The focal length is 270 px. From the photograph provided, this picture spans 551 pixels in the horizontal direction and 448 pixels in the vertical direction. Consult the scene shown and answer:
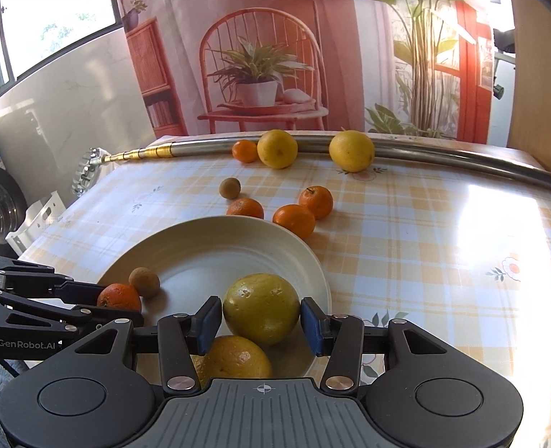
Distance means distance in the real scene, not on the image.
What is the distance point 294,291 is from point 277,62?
75.6 cm

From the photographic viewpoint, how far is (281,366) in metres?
0.147

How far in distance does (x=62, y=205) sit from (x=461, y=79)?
5.293ft

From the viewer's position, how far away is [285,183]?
341 mm

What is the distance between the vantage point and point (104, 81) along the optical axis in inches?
38.15

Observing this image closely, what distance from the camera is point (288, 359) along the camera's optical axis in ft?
0.490

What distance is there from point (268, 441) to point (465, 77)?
81.6cm

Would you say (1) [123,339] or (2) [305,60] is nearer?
(1) [123,339]

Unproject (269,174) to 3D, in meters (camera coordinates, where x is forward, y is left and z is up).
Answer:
(0.366, 0.008, 0.067)

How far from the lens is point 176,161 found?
1.533 ft

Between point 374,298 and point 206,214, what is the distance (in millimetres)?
207

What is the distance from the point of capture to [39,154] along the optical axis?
0.958 m

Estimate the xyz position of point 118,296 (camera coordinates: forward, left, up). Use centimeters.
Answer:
(17.0, 11.6, -5.3)

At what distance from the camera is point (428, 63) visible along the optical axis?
53.3 centimetres

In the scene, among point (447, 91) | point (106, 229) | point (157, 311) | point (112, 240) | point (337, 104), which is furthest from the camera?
point (337, 104)

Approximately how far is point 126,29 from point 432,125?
3.707 feet

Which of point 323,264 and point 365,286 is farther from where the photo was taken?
point 323,264

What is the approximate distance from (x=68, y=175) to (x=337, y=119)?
1.310 metres

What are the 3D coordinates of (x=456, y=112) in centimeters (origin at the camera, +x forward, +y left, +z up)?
(56.8, -49.5, 31.1)

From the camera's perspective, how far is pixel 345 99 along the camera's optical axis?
707 mm

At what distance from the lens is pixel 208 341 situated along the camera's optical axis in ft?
0.341

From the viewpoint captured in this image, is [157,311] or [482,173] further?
[482,173]

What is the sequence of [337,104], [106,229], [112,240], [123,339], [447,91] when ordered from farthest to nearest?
[337,104] → [447,91] → [106,229] → [112,240] → [123,339]
